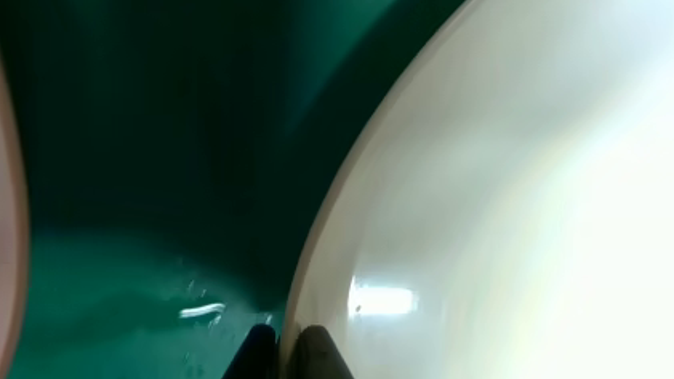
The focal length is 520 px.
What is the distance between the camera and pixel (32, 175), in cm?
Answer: It's 8.6cm away.
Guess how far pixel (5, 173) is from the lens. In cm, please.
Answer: Maybe 7.8cm.
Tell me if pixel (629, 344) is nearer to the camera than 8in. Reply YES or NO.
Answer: YES
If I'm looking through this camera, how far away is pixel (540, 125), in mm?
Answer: It's roughly 95mm from the lens.
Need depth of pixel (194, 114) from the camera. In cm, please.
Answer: Approximately 8.6cm.
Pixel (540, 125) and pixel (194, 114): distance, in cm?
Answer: Best guess: 6.1cm.
